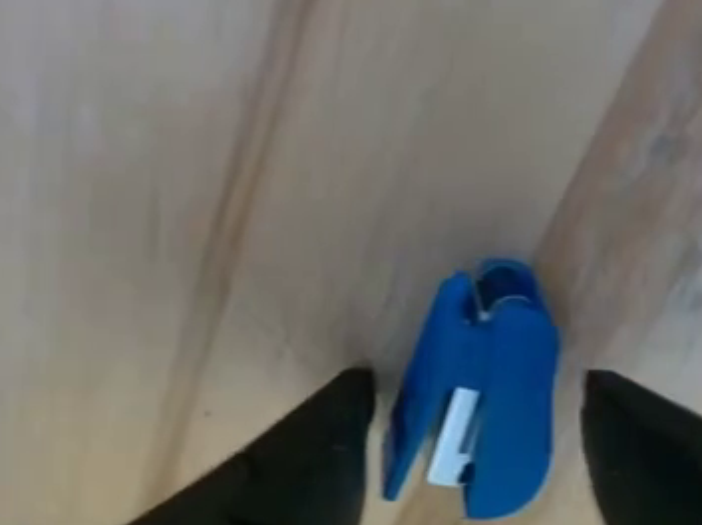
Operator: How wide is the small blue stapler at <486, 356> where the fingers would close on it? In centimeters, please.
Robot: 2.3 cm
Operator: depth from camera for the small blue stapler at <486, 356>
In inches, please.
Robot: 3.5 in
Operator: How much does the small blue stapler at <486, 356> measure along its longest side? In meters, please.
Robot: 0.036 m
